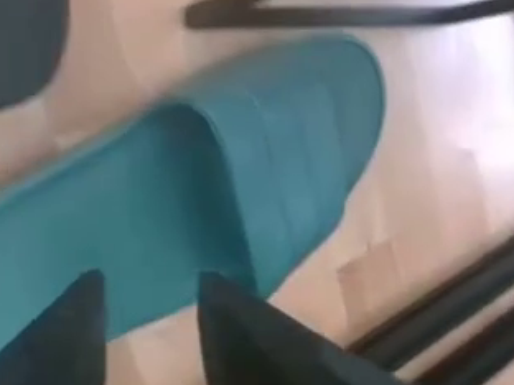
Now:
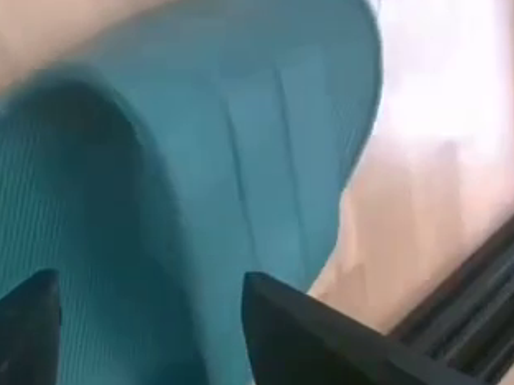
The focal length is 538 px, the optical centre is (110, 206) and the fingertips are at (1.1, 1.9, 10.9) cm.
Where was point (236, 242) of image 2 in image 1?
[272, 206]
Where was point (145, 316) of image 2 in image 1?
[219, 242]
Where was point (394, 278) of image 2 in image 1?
[424, 255]
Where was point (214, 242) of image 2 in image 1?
[257, 204]
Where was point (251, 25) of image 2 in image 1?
[288, 72]
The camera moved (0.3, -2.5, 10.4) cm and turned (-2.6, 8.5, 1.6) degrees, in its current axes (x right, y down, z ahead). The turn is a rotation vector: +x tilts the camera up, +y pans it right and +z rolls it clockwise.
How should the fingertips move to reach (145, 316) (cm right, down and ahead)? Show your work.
Match in image 1: (219, 242)
Lens distortion: small
With the camera's turn undone = (219, 242) rotated by (2.6, -8.5, -1.6) degrees = (138, 215)
Parallax in y = 215 - 316 = -101 px
Pixels from centre = 215 - 206 = 9 px
Depth = (focal length · move down - pixels from centre · move ahead) / parallax = (538 · (-2.5) - 9 · 10.4) / (-101) = (-1345 - 93.6) / (-101) = -1438.6 / (-101) = 14.2 cm
Right of the camera = (x - centre x) · depth / focal length = (145 - 110) · 14.2 / 538 = 0.9 cm
Down from the camera = (y - centre y) · depth / focal length = (316 - 206) · 14.2 / 538 = 2.9 cm
From the fingertips = (right, down, depth) - fingertips = (0.9, 2.9, 14.2) - (1.1, 1.9, 10.9) = (-0.2, 1.0, 3.3) cm
Would the fingertips close on that exact spot? no
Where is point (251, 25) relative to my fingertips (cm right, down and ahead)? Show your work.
Match in image 1: (288, 72)
Lens distortion: small
With the camera's turn undone = (288, 72) rotated by (2.6, -8.5, -1.6) degrees = (201, 47)
Parallax in x = 201 - 251 = -50 px
Pixels from centre = 201 - 110 = 91 px
Depth = (focal length · move right - pixels from centre · move ahead) / parallax = (538 · 0.3 - 91 · 10.4) / (-50) = (161.4 - 946.4) / (-50) = -785 / (-50) = 15.7 cm
Right of the camera = (x - centre x) · depth / focal length = (251 - 110) · 15.7 / 538 = 4.1 cm
Down from the camera = (y - centre y) · depth / focal length = (25 - 206) · 15.7 / 538 = -5.3 cm
From the fingertips = (right, down, depth) - fingertips = (4.1, -5.3, 15.7) - (1.1, 1.9, 10.9) = (3.0, -7.2, 4.8) cm
Would the fingertips close on that exact spot? no
